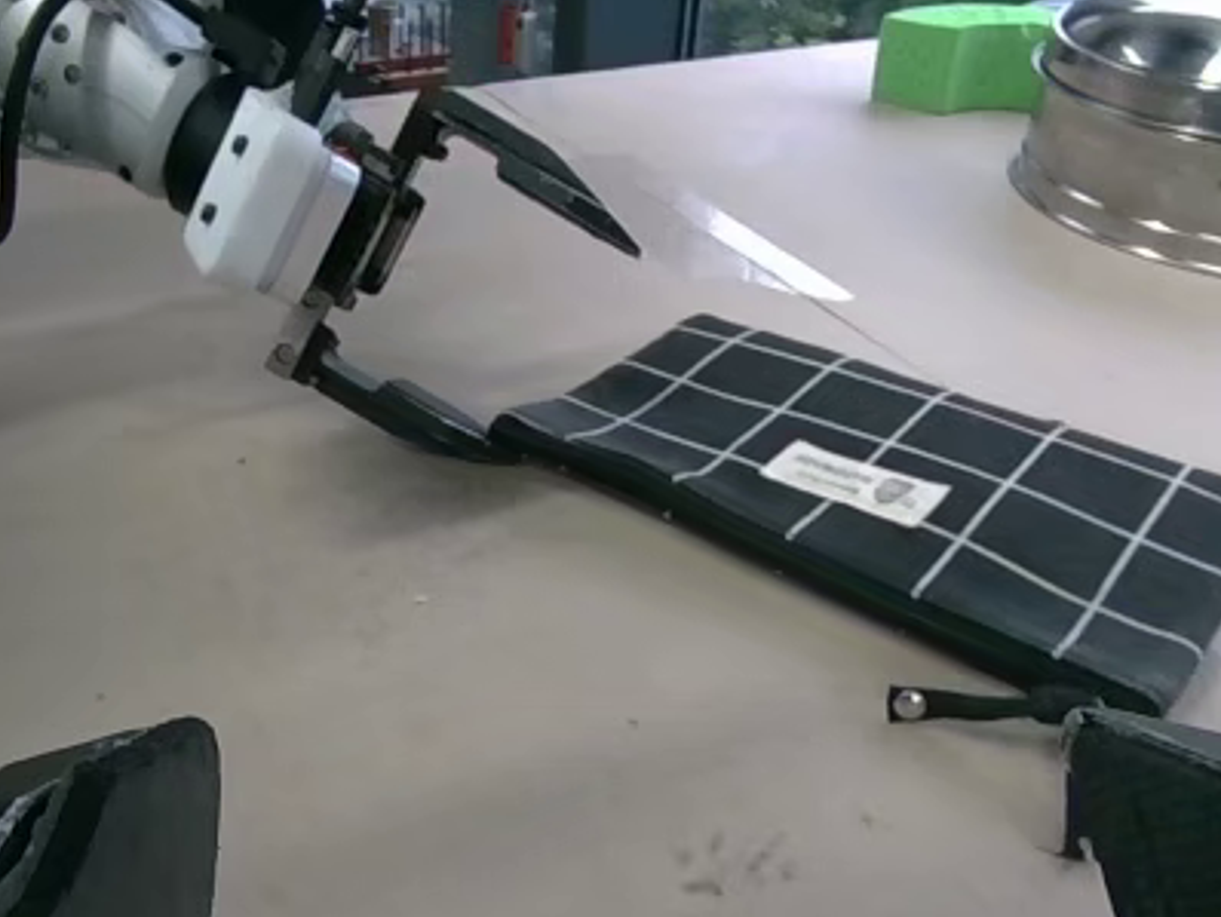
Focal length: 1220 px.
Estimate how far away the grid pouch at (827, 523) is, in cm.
33.0
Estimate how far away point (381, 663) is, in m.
0.305
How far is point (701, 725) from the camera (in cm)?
28.8
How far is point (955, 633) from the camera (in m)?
0.300
